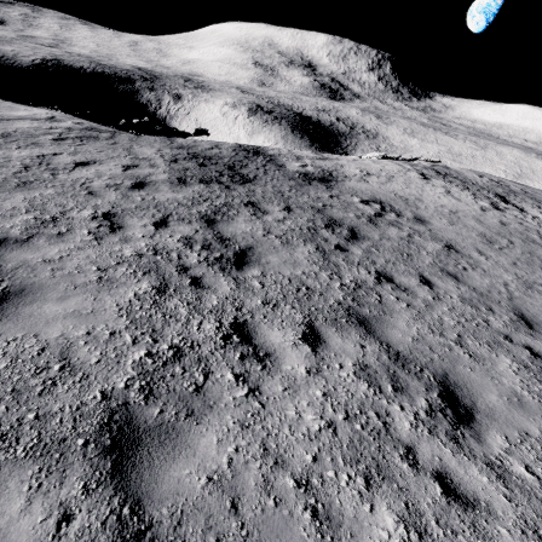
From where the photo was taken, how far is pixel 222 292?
618 centimetres

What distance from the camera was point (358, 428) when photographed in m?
4.42

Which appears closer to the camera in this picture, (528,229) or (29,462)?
(29,462)

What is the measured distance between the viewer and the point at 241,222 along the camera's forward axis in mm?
9141

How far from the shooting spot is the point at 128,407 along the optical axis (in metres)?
3.82

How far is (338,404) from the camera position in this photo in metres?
4.65

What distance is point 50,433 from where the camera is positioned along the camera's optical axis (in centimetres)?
333

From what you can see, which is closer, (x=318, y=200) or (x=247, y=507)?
(x=247, y=507)

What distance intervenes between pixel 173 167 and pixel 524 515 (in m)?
11.2

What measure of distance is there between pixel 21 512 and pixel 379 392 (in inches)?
149

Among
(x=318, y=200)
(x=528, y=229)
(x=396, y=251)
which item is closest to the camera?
(x=396, y=251)

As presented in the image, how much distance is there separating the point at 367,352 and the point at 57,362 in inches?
156

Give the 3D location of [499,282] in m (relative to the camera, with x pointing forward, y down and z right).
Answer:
(9.73, 0.22, 5.50)

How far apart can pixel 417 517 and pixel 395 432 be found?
930mm

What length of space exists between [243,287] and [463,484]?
12.4ft

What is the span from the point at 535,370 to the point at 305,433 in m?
4.43

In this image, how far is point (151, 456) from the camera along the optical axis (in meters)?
3.44

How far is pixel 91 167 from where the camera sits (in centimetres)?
1006

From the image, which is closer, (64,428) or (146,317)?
(64,428)

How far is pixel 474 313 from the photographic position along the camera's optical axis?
782 cm

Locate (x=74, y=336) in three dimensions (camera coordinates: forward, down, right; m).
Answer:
(4.44, 0.74, -2.26)

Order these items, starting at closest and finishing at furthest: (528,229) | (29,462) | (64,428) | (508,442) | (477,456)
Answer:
(29,462), (64,428), (477,456), (508,442), (528,229)

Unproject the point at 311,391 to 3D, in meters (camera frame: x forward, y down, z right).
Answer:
(4.72, 1.37, 0.46)
